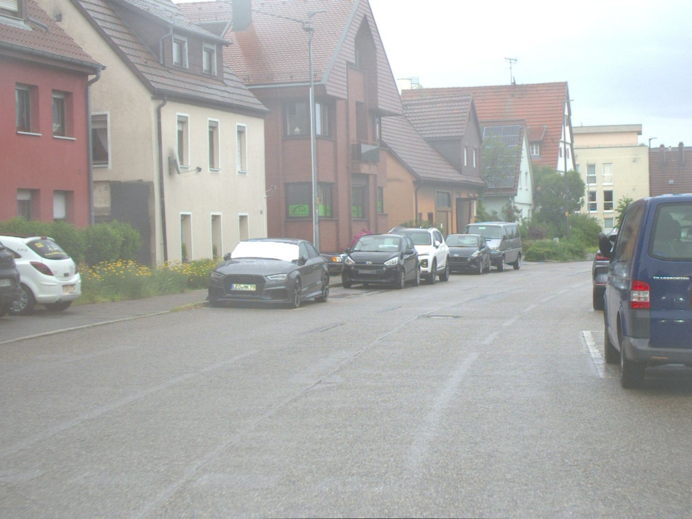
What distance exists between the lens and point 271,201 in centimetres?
4814

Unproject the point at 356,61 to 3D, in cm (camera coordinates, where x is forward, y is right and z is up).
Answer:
(5573, 38, 741)

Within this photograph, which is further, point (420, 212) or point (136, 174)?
point (420, 212)

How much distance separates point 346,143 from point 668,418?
44059 millimetres

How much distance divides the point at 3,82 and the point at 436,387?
19691 mm

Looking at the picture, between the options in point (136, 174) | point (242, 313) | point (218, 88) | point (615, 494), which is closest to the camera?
point (615, 494)

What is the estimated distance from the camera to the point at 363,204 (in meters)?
58.3

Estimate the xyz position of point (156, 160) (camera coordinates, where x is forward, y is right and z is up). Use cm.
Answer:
(4028, -514, 266)

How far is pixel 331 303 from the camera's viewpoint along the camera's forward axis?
3255 centimetres

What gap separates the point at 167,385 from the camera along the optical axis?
49.4 feet

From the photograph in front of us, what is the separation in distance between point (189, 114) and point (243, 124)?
13.9 ft

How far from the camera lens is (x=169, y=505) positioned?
8337 millimetres

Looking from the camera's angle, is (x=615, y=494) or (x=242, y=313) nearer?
(x=615, y=494)

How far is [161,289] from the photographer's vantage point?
108ft

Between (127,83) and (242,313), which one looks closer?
(242,313)

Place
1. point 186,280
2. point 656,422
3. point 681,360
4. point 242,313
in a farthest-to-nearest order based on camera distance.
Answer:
point 186,280, point 242,313, point 681,360, point 656,422

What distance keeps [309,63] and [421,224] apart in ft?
47.9

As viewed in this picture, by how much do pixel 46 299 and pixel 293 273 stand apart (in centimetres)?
548

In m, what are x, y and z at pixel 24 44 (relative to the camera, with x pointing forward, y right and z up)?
(32.83, -7.09, 4.71)

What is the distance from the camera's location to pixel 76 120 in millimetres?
35871

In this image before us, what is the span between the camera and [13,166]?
32541 mm

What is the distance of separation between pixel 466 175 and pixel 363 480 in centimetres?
6739

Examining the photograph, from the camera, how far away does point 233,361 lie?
60.3ft
